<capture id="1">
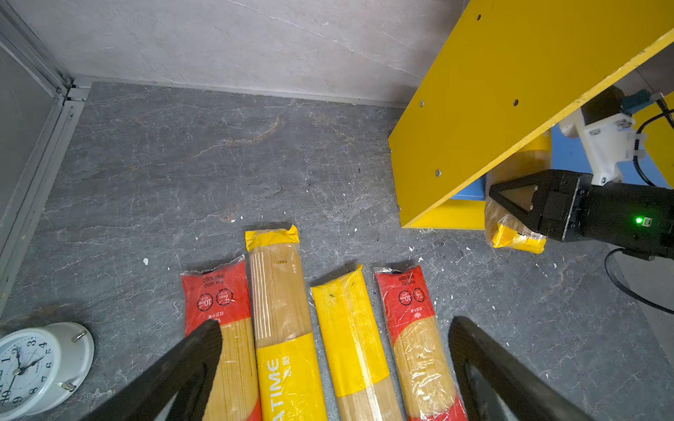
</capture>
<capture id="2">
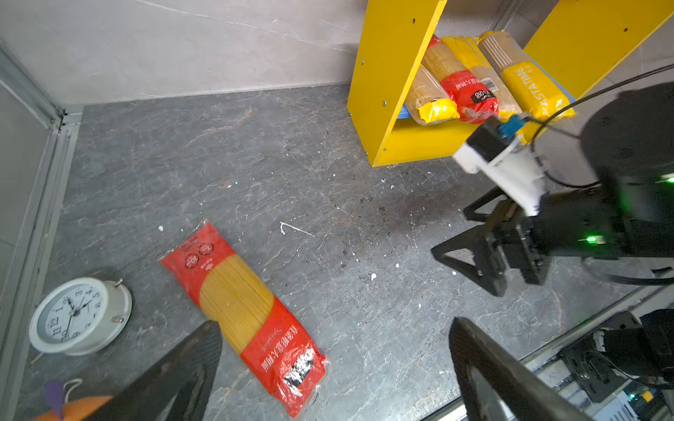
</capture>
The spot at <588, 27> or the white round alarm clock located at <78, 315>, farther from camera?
The spot at <588, 27> is farther.
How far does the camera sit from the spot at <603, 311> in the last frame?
Close to 18.0 inches.
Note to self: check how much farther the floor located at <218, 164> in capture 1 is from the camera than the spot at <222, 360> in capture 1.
Looks like 5.3 inches.
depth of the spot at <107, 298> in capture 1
Depth: 12.8 inches.
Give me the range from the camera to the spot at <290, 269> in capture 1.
It's roughly 14.3 inches from the lens.
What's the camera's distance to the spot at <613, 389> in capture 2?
Roughly 14.9 inches.
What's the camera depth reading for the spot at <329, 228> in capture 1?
Roughly 17.0 inches from the viewpoint.
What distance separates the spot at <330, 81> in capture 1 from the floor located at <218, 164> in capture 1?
That's roughly 11.9 inches.
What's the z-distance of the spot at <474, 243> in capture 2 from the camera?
It's 9.1 inches away.
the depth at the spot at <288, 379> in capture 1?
12.0 inches.
